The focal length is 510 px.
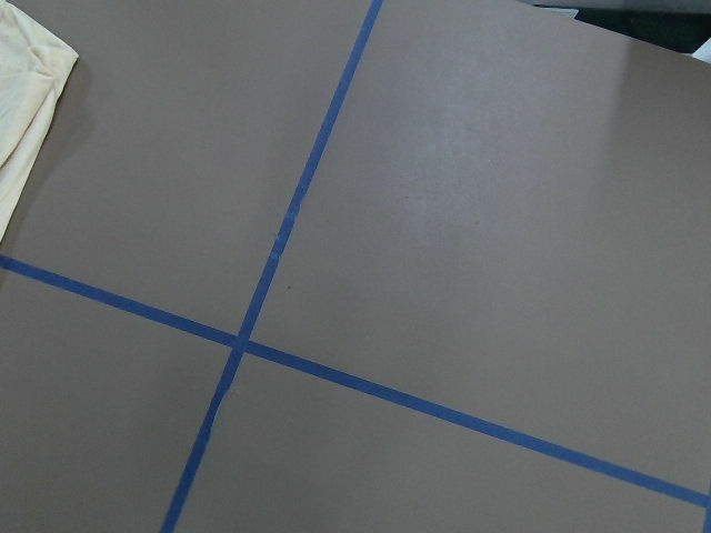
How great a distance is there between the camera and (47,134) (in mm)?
452

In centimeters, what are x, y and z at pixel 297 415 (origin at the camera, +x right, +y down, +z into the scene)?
(-4.7, 11.9, 40.6)

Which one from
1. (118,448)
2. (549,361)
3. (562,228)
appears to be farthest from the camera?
(562,228)

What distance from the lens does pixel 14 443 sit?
0.391m

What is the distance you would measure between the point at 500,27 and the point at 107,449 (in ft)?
1.675

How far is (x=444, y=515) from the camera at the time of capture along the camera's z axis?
39.4cm

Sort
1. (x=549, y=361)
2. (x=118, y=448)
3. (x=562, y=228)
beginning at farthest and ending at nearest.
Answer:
1. (x=562, y=228)
2. (x=549, y=361)
3. (x=118, y=448)

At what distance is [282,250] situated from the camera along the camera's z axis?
0.437 m

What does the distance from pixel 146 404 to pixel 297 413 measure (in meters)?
0.118

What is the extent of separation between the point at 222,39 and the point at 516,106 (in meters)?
0.282

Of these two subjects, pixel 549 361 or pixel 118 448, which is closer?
pixel 118 448

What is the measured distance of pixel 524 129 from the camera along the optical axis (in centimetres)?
47.6

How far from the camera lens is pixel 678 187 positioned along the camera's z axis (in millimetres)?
470

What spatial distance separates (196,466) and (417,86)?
1.244 feet

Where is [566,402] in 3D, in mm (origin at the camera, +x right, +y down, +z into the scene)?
(171, 113, 419)

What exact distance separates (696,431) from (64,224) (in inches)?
21.71

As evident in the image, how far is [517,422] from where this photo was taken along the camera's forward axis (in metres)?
0.414

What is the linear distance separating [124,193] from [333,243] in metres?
0.185

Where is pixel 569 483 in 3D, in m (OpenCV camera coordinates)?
(0.167, 0.173, 0.404)

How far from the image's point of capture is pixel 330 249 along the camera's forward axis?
44.0 cm

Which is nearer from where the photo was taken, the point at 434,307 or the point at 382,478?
the point at 382,478

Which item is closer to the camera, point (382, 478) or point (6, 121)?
point (382, 478)

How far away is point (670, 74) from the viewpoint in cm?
49.8
